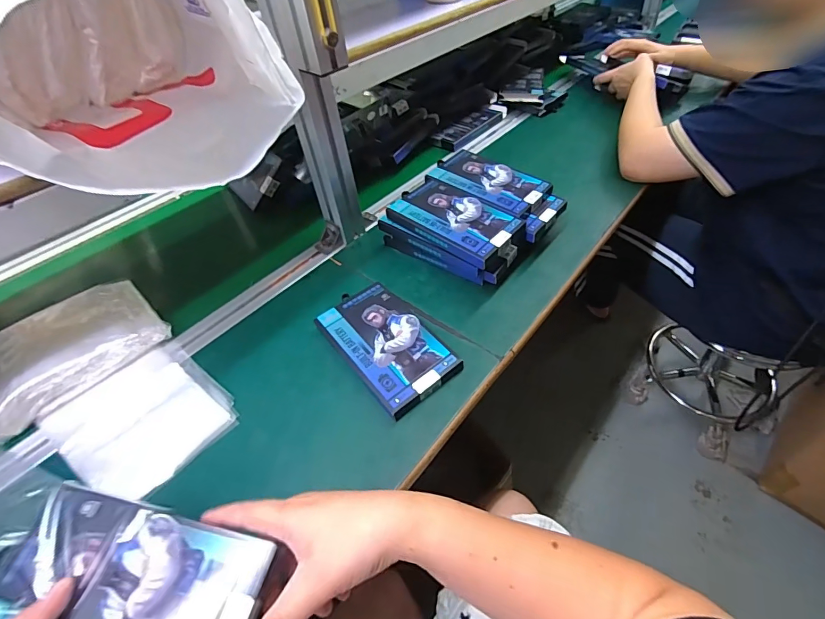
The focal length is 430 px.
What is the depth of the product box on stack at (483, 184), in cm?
62.7
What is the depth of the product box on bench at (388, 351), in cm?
49.5
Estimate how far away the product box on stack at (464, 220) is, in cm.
57.0
